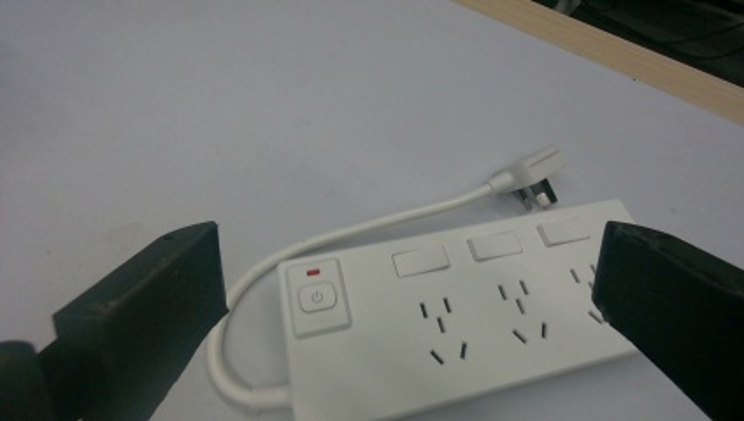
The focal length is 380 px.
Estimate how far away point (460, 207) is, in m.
0.257
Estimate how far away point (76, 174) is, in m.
0.255
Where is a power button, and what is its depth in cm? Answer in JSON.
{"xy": [318, 293], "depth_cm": 19.4}
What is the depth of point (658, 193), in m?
0.270
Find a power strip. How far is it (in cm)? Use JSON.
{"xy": [437, 318], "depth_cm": 19.4}
